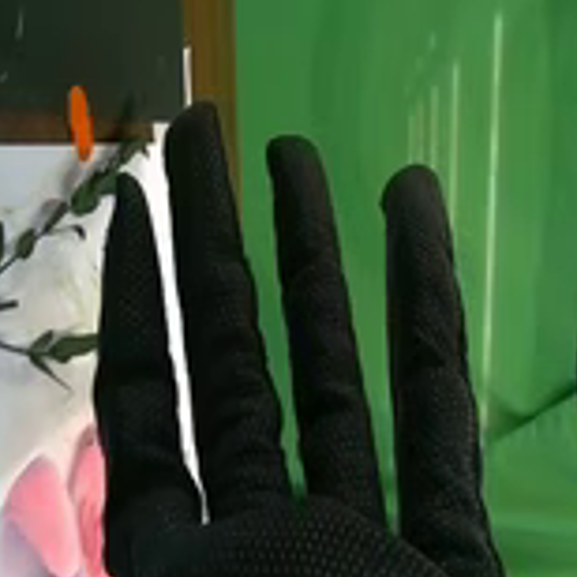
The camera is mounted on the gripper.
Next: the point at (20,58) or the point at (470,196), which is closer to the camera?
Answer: the point at (20,58)
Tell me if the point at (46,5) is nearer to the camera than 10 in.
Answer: yes
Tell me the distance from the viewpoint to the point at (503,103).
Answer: 45.2 in
